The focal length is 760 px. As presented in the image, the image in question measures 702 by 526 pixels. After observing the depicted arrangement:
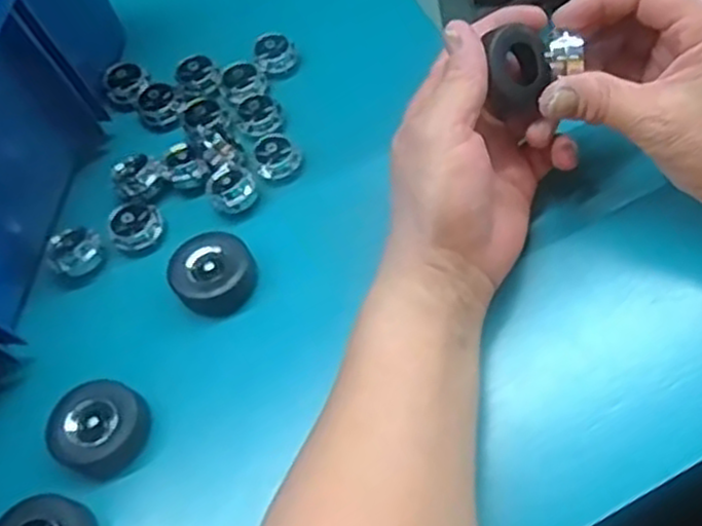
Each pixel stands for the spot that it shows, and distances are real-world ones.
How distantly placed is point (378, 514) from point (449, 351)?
0.068 metres

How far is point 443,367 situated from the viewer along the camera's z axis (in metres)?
0.310

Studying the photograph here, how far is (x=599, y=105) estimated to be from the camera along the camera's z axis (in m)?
0.315

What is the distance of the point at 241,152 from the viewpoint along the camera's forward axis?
0.430 m

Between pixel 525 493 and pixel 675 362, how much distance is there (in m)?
0.091

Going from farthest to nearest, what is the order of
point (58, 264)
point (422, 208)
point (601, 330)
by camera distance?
1. point (58, 264)
2. point (601, 330)
3. point (422, 208)

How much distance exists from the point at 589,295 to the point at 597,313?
10 mm

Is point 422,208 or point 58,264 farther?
point 58,264

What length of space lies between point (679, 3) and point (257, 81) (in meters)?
0.243

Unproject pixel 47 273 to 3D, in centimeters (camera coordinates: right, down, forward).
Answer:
(-14.0, 0.4, 42.3)

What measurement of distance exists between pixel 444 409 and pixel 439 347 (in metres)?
0.024

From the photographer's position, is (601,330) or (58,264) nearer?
(601,330)

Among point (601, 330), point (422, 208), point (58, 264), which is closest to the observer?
point (422, 208)

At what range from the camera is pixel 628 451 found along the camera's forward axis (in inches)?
12.67

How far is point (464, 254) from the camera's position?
0.316 metres

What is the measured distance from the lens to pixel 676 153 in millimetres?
308

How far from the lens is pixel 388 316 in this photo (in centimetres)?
30.9

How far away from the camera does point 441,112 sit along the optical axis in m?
0.314

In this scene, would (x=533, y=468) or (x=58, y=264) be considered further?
(x=58, y=264)

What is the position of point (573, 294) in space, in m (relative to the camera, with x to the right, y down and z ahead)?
(0.107, 0.016, 0.355)

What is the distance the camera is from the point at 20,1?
0.382 meters

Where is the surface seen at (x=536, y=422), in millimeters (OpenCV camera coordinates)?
(83, 71, 333)

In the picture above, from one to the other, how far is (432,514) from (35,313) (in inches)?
8.94
